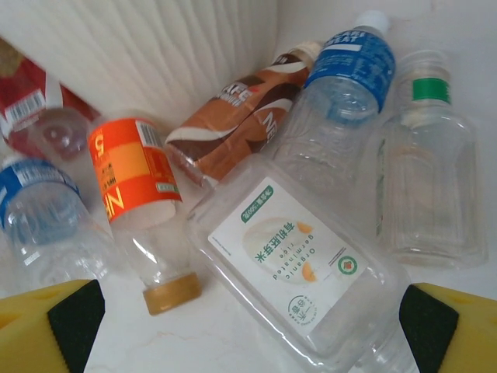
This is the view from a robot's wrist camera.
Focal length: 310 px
(1) Sideways, where's the orange-labelled bottle @ (135,183) compared to the fingertips, in centimeters? A rough figure will do.
Solution: Left by 8 centimetres.
(2) Project the fingertip-to-orange-labelled bottle @ (135,183) vector onto the approach axis: how long is it, in centimeters? A rough figure will do.
Solution: 13 centimetres.
